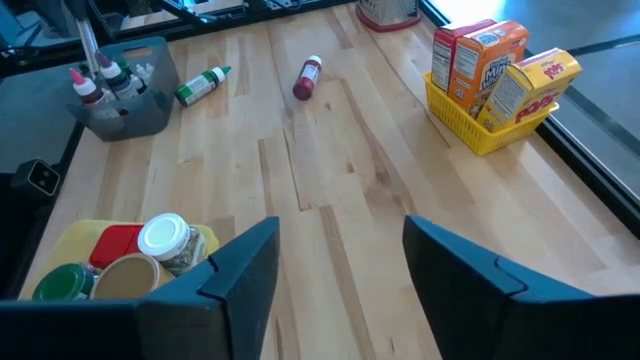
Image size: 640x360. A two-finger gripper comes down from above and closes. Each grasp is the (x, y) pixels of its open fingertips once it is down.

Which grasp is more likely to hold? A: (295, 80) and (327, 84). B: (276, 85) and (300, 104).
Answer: A

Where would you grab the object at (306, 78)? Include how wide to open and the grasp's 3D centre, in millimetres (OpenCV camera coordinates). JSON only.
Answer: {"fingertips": [[295, 79], [328, 84]], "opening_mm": 68, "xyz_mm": [-11, -174, 595]}

